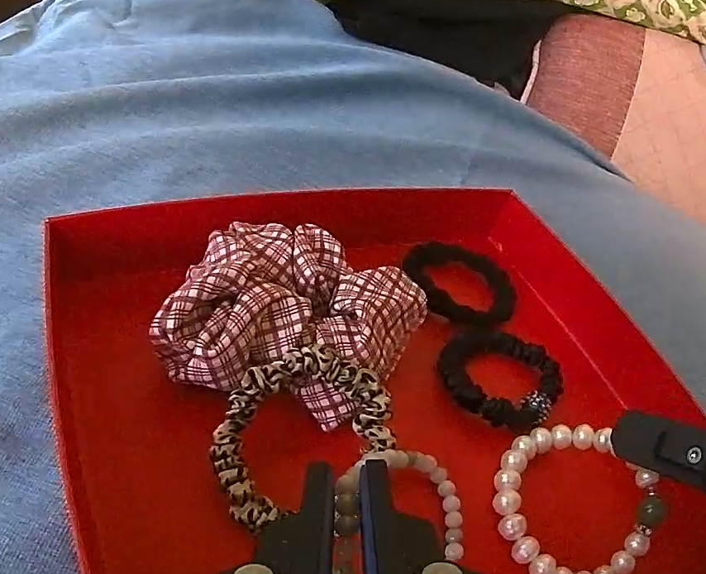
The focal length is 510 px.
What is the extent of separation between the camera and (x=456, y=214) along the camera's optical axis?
0.877ft

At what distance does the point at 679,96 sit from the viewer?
45.8 cm

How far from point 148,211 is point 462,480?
0.155 meters

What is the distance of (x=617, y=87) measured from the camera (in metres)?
0.476

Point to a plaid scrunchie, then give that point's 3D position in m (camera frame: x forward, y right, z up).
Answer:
(286, 313), at (0.167, -0.022, -0.009)

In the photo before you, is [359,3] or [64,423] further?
[359,3]

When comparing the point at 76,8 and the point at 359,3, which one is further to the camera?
the point at 359,3

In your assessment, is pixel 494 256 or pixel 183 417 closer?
pixel 183 417

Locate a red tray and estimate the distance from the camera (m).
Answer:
(86,371), 0.159 m

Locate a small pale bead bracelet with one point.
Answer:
[447,504]

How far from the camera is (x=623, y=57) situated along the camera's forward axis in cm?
46.5

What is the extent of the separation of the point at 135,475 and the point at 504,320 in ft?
0.574

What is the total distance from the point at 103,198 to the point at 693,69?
0.596m

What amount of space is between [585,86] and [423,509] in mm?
511

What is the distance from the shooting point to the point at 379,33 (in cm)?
49.7

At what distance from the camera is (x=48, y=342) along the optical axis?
5.00 inches

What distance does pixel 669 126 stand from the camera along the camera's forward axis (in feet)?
1.552

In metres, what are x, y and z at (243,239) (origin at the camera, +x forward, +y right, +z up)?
(0.184, -0.040, 0.018)

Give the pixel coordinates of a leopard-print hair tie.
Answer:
[236, 461]

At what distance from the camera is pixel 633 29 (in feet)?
1.508

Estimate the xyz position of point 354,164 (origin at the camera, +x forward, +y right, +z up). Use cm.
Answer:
(31.0, 0.1, 7.6)

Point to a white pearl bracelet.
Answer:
(517,518)
